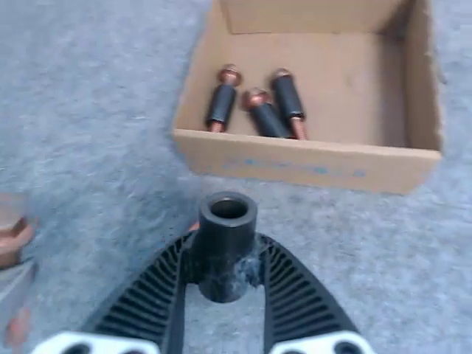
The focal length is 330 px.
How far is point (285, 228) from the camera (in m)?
0.221
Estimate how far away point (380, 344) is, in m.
0.184
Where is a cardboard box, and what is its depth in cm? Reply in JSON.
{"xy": [359, 57], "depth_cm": 27.2}
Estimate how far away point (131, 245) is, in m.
0.231
